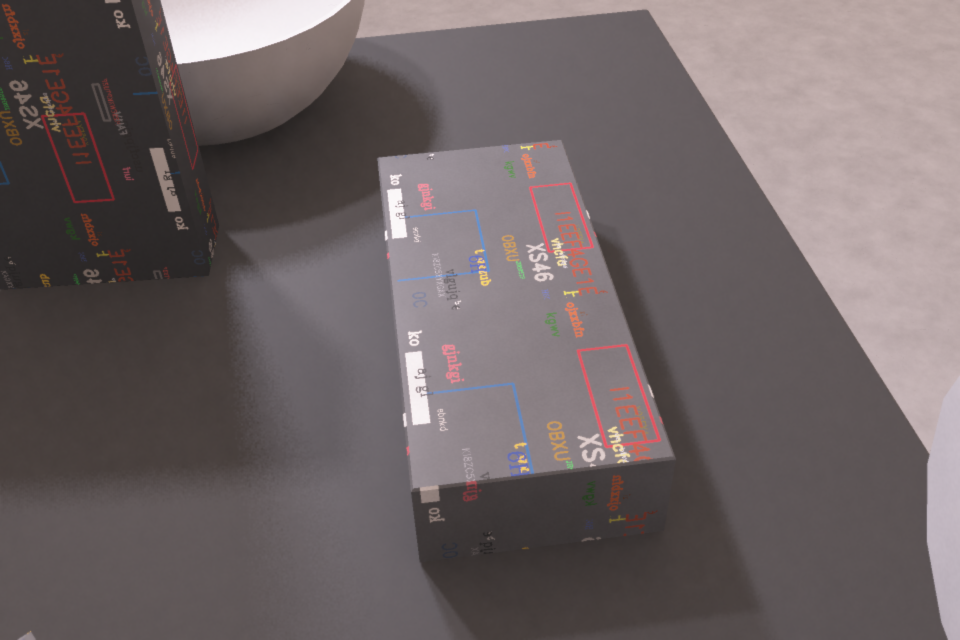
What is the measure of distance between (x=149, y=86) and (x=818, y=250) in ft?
5.249

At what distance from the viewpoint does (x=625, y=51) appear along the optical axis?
1.955 ft

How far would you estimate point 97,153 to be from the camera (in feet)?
1.323

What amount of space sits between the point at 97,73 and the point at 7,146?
0.176 feet

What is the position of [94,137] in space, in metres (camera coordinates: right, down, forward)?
(-0.156, -0.074, 0.398)

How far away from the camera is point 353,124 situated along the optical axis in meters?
0.544

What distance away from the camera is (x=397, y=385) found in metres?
0.398

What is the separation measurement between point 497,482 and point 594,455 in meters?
0.033

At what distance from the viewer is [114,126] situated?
396mm

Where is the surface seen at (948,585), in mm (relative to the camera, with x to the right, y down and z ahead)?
(85, 48, 179)

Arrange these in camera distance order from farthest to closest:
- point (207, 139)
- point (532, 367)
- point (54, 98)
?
1. point (207, 139)
2. point (54, 98)
3. point (532, 367)

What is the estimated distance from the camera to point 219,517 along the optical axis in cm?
35.3

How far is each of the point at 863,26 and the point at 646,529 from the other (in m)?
2.402

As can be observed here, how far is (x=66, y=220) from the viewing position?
1.393 ft

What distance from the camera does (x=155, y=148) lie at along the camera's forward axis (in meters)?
0.404

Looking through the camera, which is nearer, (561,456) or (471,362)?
(561,456)

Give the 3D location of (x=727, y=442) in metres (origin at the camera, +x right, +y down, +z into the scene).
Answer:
(0.093, 0.046, 0.371)

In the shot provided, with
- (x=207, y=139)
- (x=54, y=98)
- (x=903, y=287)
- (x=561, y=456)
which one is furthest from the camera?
(x=903, y=287)

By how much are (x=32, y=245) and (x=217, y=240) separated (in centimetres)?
8.1

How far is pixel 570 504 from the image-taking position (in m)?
0.325

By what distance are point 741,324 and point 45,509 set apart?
0.283 metres

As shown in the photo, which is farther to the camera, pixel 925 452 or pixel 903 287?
pixel 903 287

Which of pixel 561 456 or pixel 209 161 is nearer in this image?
pixel 561 456
